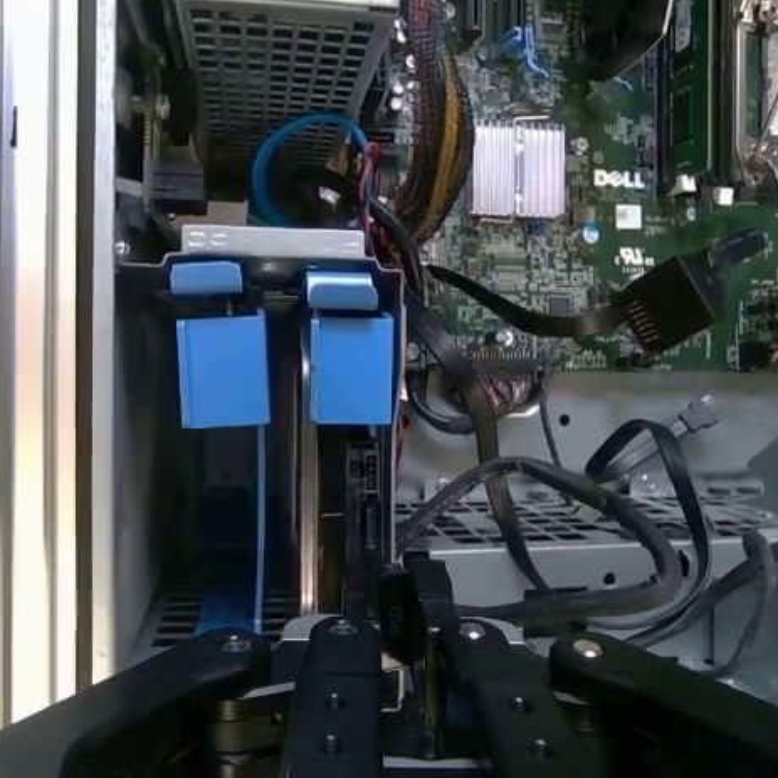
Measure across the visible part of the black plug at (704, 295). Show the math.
True span ≈ 3.0 cm
Endpoints: (682, 256), (718, 319)
Span in pixels = √((718 - 682)² + (319 - 256)²) = 73 px
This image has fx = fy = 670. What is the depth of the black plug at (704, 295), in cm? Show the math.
Depth = focal length · true span / span in pixels = 670 · 3.0 / 73 = 27.5 cm
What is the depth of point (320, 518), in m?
0.167
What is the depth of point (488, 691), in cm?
9.0
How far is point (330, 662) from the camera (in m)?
0.100
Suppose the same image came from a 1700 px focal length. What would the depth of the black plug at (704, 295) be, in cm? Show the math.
Depth = focal length · true span / span in pixels = 1700 · 3.0 / 73 = 69.9 cm
